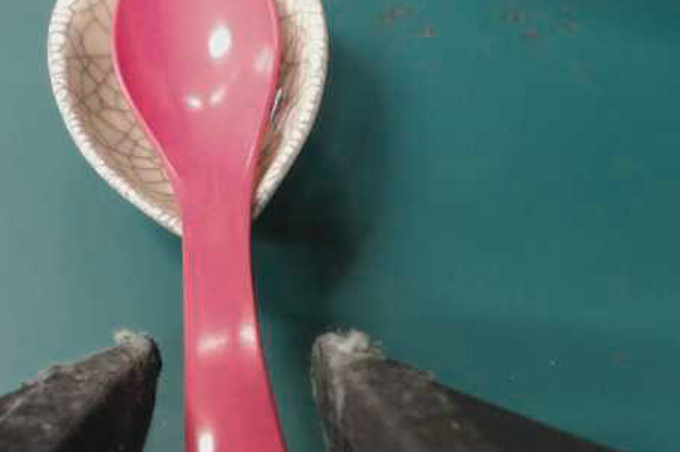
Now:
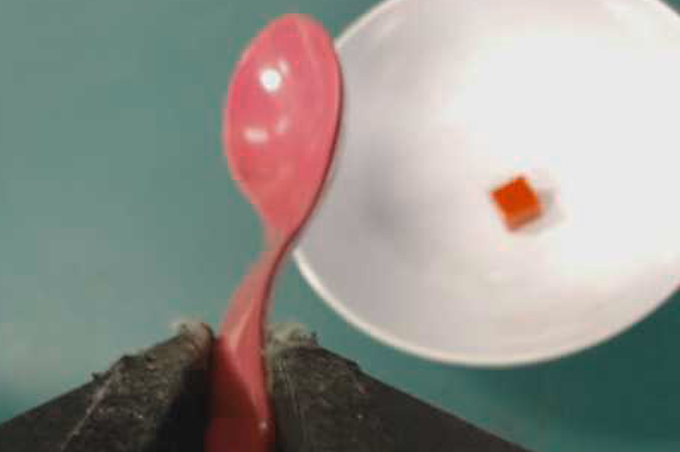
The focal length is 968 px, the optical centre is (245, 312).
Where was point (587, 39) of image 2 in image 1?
out of view
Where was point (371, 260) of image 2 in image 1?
out of view
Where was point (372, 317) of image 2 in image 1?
out of view
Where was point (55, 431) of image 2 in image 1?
on the gripper
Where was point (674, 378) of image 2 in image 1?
out of view
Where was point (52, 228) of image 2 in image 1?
out of view
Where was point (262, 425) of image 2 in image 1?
moved
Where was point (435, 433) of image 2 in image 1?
on the gripper
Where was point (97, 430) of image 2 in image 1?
on the gripper
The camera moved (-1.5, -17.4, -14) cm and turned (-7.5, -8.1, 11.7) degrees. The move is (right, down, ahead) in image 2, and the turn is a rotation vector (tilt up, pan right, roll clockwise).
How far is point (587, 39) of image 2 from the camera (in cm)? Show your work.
Match in image 1: out of view, so can't triangulate
Depth by eye ≈ 35.9 cm
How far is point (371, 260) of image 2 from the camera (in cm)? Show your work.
Match in image 1: out of view, so can't triangulate
Depth by eye ≈ 37.5 cm
